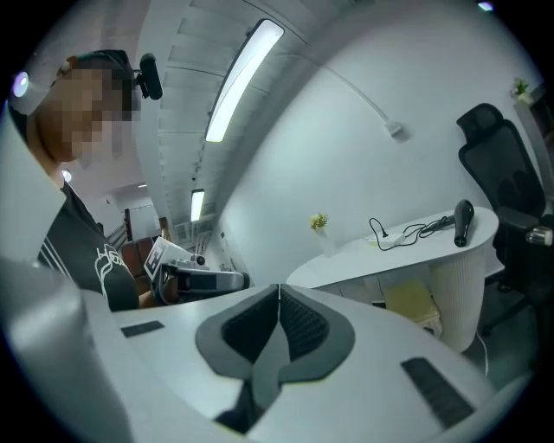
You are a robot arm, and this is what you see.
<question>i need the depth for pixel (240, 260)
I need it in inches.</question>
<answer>117.3</answer>
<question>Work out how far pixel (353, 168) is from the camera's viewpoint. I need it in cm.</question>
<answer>89.2</answer>
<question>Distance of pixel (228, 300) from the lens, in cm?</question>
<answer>7.6</answer>
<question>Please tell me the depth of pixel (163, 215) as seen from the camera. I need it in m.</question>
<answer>2.162</answer>
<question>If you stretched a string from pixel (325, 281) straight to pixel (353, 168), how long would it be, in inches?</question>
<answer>33.2</answer>
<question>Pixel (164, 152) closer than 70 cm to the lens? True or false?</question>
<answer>false</answer>
